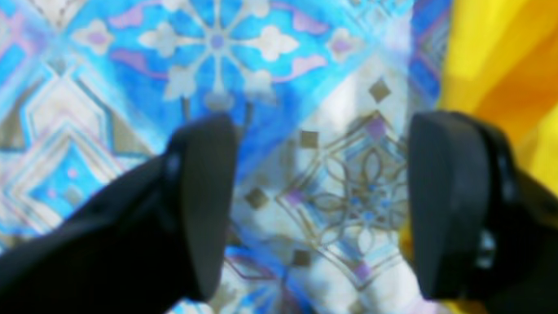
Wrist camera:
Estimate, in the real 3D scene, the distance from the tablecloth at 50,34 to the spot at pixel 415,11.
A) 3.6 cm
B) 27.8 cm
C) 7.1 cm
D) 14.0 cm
D) 14.0 cm
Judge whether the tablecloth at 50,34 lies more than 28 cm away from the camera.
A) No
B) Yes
A) No
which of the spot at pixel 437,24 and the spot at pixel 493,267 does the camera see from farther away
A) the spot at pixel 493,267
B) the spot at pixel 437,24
B) the spot at pixel 437,24
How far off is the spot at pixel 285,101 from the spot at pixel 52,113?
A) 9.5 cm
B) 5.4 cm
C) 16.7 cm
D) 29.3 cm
A) 9.5 cm
